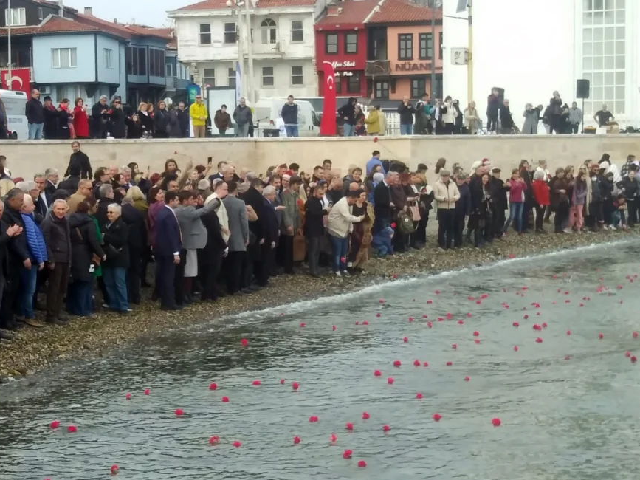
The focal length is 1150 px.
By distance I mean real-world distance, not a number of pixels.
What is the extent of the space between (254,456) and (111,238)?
7149mm

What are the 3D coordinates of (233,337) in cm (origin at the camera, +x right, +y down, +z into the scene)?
(-121, 137, 1611)

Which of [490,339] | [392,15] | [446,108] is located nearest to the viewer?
[490,339]

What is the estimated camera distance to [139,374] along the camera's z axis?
1383cm

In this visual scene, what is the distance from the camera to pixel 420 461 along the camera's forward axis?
10.3 metres

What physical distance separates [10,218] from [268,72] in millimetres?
65023

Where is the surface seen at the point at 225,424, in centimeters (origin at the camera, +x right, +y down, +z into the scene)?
(-95, 186, 1155)

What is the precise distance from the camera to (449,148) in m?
35.1

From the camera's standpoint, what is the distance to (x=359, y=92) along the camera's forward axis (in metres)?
78.4

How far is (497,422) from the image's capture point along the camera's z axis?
11410 millimetres

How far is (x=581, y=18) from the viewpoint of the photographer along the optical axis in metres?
48.1

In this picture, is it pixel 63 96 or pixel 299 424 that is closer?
pixel 299 424

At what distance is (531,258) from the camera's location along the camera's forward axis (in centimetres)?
2622

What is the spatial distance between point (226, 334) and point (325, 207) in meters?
5.76

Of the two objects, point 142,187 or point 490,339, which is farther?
point 142,187

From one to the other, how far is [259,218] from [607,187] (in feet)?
46.3

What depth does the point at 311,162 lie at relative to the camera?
3451 centimetres

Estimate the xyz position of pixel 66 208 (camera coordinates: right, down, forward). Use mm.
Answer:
(-3546, -438, 15974)

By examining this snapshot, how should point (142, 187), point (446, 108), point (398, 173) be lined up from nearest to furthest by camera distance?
1. point (142, 187)
2. point (398, 173)
3. point (446, 108)

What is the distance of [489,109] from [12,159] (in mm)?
17028

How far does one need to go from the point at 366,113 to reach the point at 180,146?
10934 millimetres

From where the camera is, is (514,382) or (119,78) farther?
(119,78)

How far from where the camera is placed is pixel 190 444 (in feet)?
35.7
